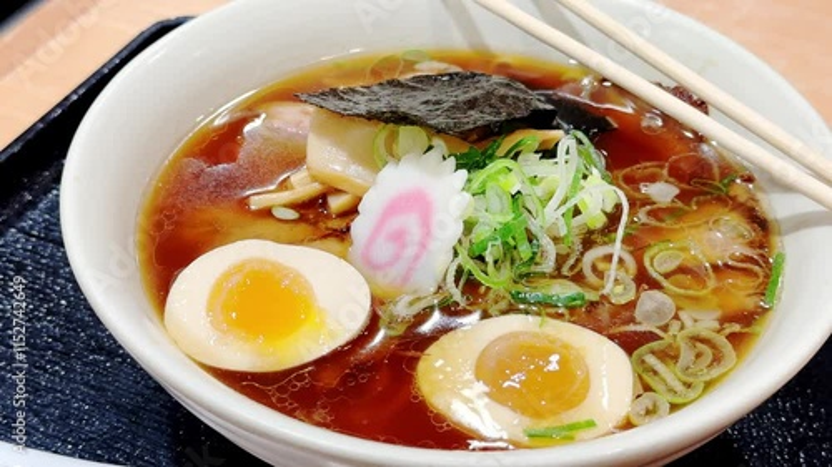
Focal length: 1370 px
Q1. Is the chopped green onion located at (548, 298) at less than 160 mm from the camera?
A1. No

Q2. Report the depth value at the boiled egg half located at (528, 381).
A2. 347 mm

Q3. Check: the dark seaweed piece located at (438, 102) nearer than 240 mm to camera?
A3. No

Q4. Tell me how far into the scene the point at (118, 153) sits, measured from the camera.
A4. 387 mm

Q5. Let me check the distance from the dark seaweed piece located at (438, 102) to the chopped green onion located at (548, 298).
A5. 66 mm

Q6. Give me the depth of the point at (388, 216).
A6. 379 mm

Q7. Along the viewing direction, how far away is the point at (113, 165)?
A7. 383 mm

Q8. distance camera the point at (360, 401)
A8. 348 mm

